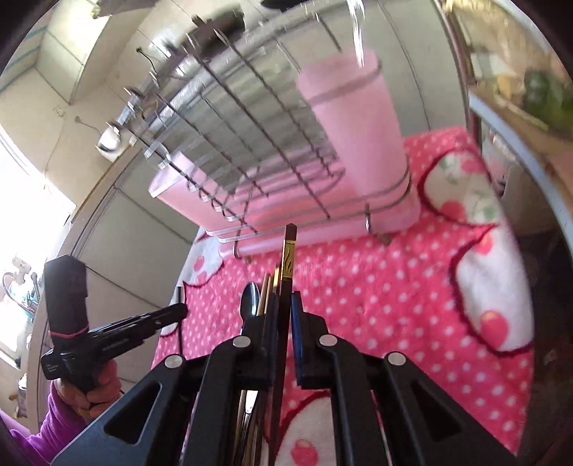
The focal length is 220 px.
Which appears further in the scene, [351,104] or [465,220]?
[465,220]

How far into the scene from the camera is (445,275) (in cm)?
15.5

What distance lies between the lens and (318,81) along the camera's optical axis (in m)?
0.104

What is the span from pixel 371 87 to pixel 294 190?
17.6 cm

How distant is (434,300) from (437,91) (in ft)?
2.853

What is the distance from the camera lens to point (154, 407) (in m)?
0.043

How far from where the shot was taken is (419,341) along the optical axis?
5.58 inches

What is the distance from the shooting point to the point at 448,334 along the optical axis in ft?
0.421

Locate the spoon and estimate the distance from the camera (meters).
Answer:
(251, 299), 0.258 meters

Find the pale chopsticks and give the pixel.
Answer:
[267,290]

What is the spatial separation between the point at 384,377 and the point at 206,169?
259 millimetres

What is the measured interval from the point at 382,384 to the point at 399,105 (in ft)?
3.042

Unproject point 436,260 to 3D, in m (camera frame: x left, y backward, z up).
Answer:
(-0.139, -0.168, -0.015)

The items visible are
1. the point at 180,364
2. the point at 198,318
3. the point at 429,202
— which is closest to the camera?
the point at 180,364

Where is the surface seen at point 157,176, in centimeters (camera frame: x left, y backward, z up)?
(16.4, -24.1, 8.6)

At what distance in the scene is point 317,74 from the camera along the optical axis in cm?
10.5

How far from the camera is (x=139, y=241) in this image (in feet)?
2.615

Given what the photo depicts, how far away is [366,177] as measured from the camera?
16.4cm

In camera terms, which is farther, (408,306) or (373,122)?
(408,306)

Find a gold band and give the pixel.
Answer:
(288,258)
